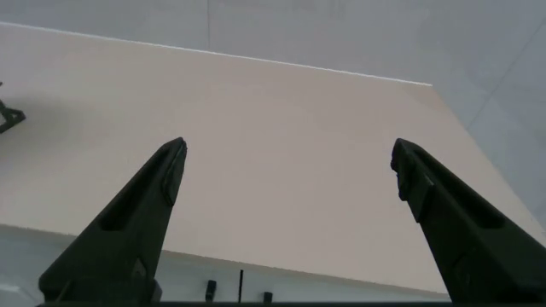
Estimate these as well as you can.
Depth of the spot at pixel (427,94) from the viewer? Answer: 64.9 cm
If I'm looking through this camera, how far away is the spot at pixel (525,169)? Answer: 92.2 cm
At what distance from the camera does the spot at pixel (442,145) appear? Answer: 51.2 cm
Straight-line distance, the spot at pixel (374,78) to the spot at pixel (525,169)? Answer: 68.7 cm
